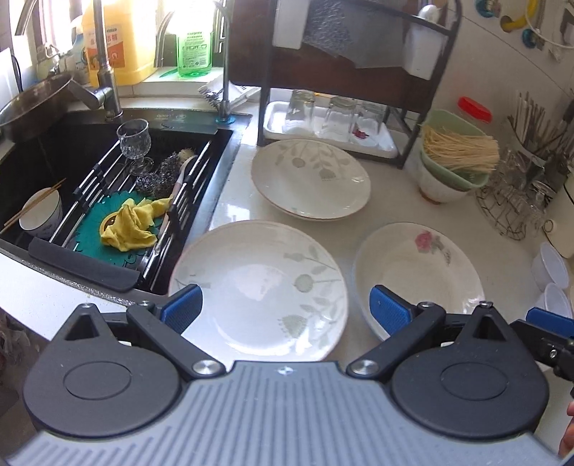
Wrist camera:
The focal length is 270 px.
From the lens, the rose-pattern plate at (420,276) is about 0.333 m away.
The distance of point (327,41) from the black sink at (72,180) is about 0.715 m.
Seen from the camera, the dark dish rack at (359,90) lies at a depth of 0.463 m.
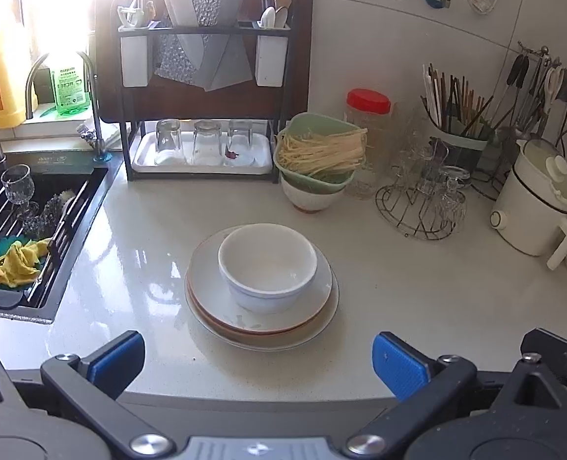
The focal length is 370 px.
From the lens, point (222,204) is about 0.641 m away.
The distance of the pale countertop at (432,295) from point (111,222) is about 0.536 m.
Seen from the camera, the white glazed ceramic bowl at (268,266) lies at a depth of 0.493 m.
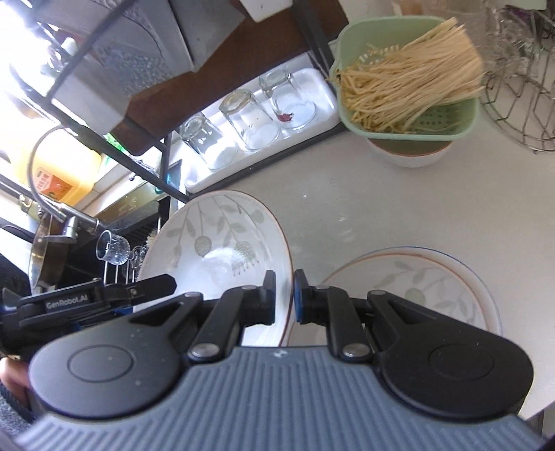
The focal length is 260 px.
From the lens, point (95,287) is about 0.137 m away.
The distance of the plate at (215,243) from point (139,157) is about 0.357 m.
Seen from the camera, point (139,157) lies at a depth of 0.435 m.
